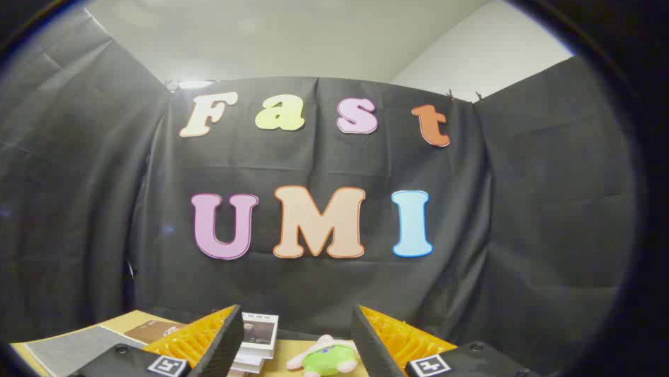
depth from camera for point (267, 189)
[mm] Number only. 988
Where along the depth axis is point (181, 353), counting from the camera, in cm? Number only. 5.9
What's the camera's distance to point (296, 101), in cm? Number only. 116.2
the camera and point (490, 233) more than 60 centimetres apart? yes
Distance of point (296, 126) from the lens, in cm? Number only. 110.7
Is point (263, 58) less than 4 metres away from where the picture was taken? yes
